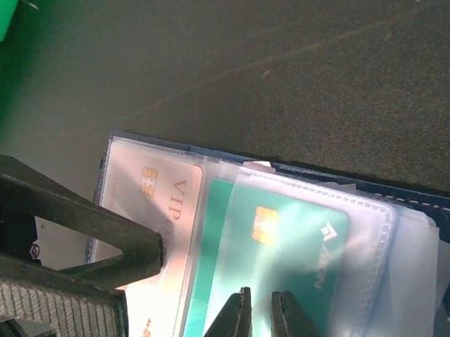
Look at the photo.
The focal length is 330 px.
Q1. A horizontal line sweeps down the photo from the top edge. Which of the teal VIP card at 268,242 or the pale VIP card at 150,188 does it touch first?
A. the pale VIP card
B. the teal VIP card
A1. A. the pale VIP card

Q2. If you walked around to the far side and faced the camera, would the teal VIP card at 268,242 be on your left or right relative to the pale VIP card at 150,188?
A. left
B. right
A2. A. left

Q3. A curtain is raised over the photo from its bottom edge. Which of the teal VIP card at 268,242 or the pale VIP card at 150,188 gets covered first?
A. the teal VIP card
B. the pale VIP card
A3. A. the teal VIP card

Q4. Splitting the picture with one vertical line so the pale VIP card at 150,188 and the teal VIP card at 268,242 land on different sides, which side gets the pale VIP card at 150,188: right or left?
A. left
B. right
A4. A. left

